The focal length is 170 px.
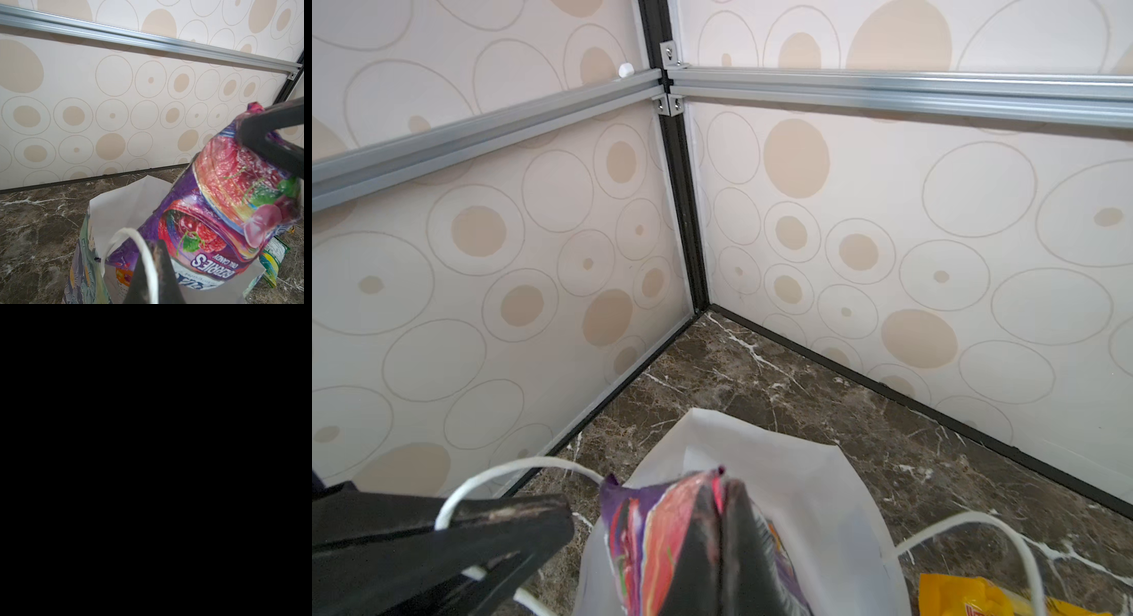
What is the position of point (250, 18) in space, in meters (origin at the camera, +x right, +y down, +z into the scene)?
(0.307, -0.390, 0.530)

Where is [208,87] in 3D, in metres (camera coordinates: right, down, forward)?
(0.209, -0.221, 0.623)

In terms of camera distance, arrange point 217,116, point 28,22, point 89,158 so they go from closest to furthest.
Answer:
point 28,22, point 89,158, point 217,116

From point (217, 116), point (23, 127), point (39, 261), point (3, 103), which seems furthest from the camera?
point (217, 116)

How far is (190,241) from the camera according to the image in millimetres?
119

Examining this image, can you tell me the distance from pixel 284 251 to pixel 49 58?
0.793 m

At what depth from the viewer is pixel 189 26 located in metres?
0.475

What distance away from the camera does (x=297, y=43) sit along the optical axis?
663 millimetres

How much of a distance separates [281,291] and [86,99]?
2.285ft

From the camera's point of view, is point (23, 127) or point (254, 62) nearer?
point (23, 127)

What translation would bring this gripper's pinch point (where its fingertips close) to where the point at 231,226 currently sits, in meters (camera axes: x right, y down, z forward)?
(0.052, -0.006, 0.016)

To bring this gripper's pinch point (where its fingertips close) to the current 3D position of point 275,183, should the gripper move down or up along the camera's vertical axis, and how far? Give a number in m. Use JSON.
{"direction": "up", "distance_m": 0.032}

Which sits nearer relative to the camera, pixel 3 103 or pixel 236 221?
pixel 236 221

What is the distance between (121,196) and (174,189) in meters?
0.123

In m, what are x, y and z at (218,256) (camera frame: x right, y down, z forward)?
(0.046, 0.068, 0.117)

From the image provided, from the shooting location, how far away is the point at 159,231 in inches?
5.01

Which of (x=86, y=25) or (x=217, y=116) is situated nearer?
(x=86, y=25)

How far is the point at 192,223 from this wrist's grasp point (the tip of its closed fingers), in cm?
3.7

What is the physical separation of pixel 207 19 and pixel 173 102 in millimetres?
237

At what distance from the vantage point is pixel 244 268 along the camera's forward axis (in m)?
0.123

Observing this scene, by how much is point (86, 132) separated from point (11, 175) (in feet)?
0.823

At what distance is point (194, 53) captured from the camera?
0.485 meters

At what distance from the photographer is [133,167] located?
70.0cm

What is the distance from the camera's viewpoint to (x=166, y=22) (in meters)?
0.446

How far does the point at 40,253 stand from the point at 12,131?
299 mm

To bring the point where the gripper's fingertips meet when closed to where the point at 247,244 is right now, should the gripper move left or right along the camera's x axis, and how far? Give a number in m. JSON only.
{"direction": "right", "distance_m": 0.064}

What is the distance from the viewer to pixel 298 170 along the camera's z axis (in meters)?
0.096
